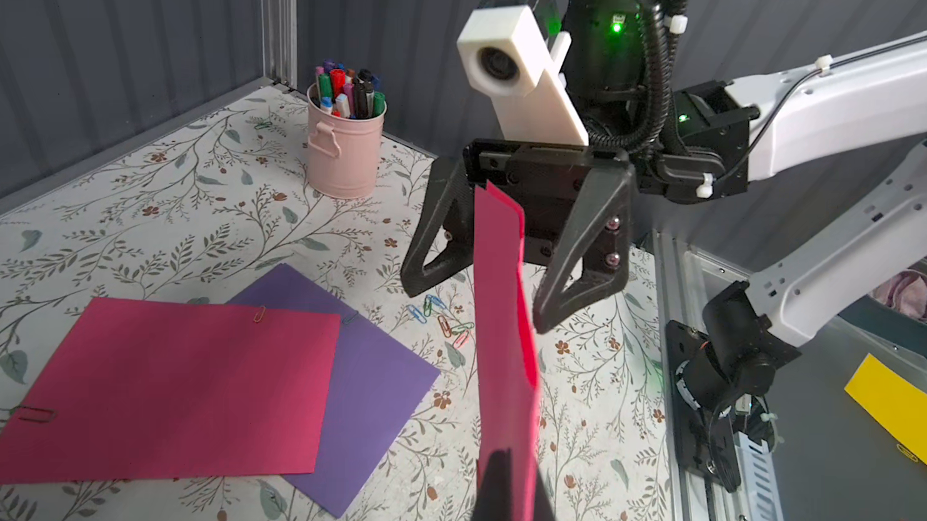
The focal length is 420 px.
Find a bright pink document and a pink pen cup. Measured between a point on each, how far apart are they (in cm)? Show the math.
Bright pink document: pixel (181, 390), depth ≈ 35.0 cm
Pink pen cup: pixel (344, 140), depth ≈ 51.3 cm
Difference across the image ≈ 23.9 cm
Depth difference = 51.3 - 35.0 = 16.3 cm
Distance = √(difference across the image² + depth difference²) = √(23.9² + 16.3²) = 28.9 cm
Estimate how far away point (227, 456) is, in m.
0.329
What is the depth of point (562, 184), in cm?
23.2
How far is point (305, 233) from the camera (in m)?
0.507
